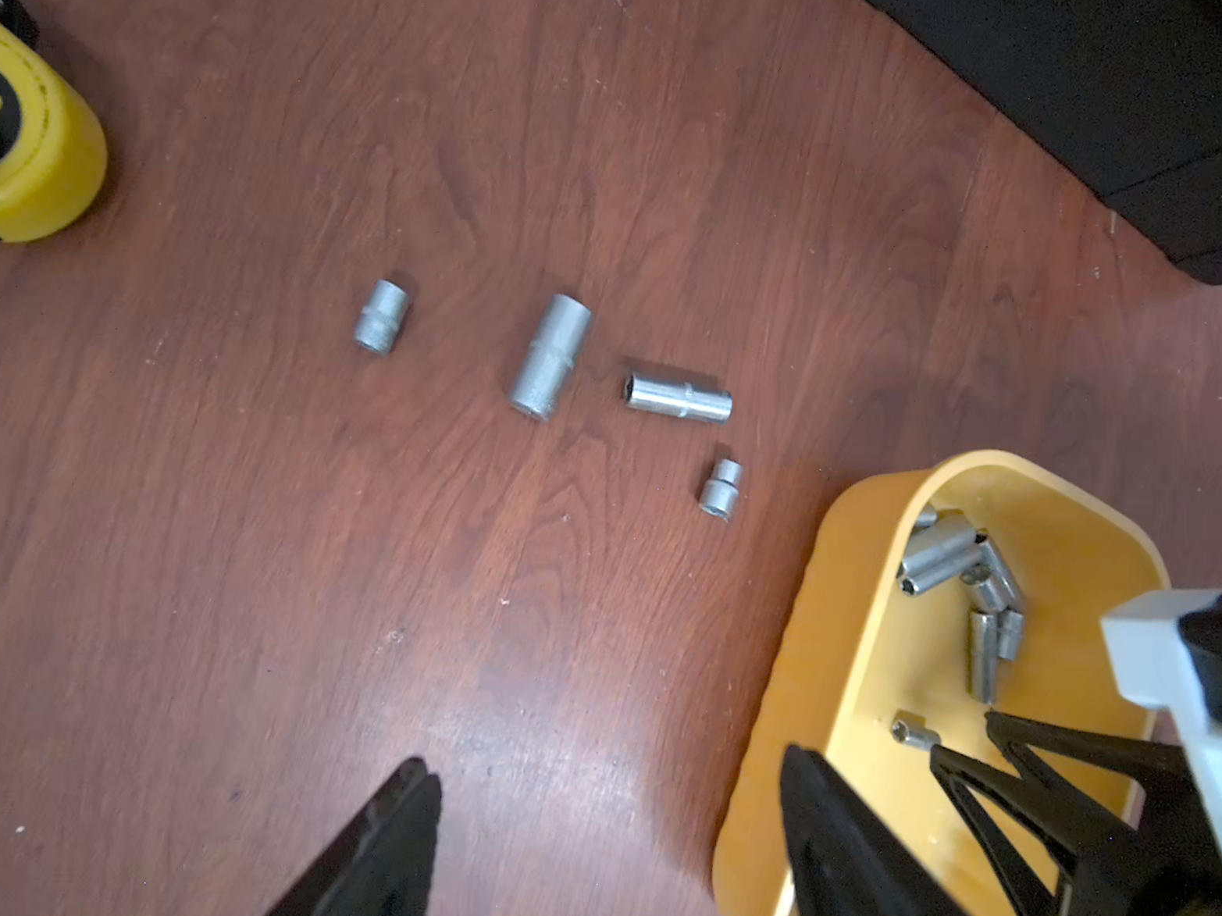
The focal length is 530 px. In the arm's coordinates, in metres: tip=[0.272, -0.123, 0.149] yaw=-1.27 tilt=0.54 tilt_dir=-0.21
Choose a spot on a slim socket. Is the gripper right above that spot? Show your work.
Slim socket: pixel (671, 397)
Where the gripper would land: (526, 594)
Gap right in the picture ≈ 0.061 m
Gap up in the picture ≈ 0.079 m
Picture right, in the arm's axes = (cos(yaw), sin(yaw)) = (cos(-1.27), sin(-1.27)) = (0.296, -0.955)
Picture up, in the arm's axes = (-sin(yaw), cos(yaw)) = (0.955, 0.296)
Move = gap right * picture right + gap up * picture up = 0.061 * (0.296, -0.955) + 0.079 * (0.955, 0.296) = (0.094, -0.035) m
New position = tip + move = (0.272, -0.123) + (0.094, -0.035) = (0.366, -0.158) m
Length of the move = sqrt(0.094^2 + (-0.035)^2) = 0.100 m
Lined up (within 0.02 m)? 0.100 >= 0.02, so no
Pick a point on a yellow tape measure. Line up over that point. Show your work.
Yellow tape measure: pixel (5, 154)
Where the gripper would land: (526, 594)
Gap right in the picture ≈ -0.156 m
Gap up in the picture ≈ 0.138 m
Picture right, in the arm's axes = (cos(yaw), sin(yaw)) = (cos(-1.27), sin(-1.27)) = (0.296, -0.955)
Picture up, in the arm's axes = (-sin(yaw), cos(yaw)) = (0.955, 0.296)
Move = gap right * picture right + gap up * picture up = -0.156 * (0.296, -0.955) + 0.138 * (0.955, 0.296) = (0.086, 0.190) m
New position = tip + move = (0.272, -0.123) + (0.086, 0.190) = (0.358, 0.067) m
Length of the move = sqrt(0.086^2 + 0.190^2) = 0.209 m
Lined up already (within 0.02 m)? 0.209 >= 0.02, so no
